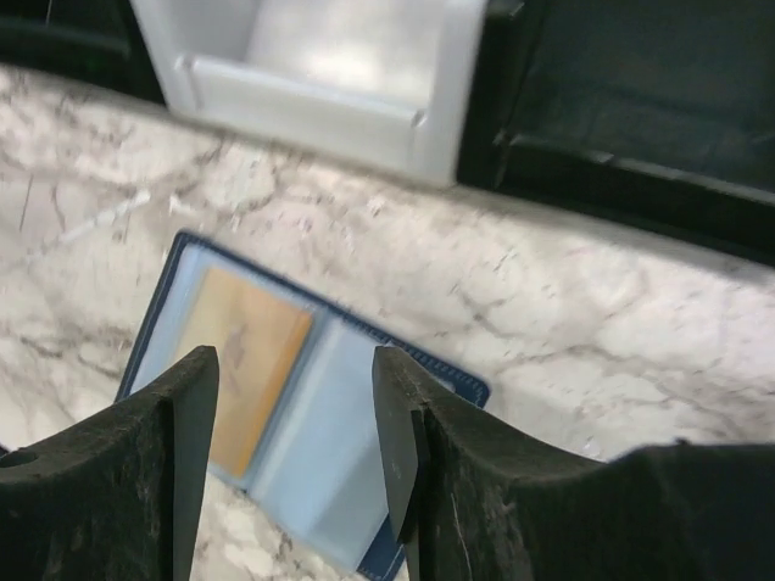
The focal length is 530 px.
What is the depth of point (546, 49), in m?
0.20
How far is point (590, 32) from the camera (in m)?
0.19
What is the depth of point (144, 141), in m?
0.26
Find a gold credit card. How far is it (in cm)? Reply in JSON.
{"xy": [243, 322], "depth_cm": 23.9}
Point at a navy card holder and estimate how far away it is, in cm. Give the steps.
Position in the image: (293, 452)
Edge pixels: (242, 490), (337, 307)
Size in pixels = sqrt((337 - 242)^2 + (490 - 307)^2) = 206 px
Actual size: about 9.7 cm
Distance = focal length * actual size / size in pixels = 530 * 9.7 / 206 = 25.0 cm
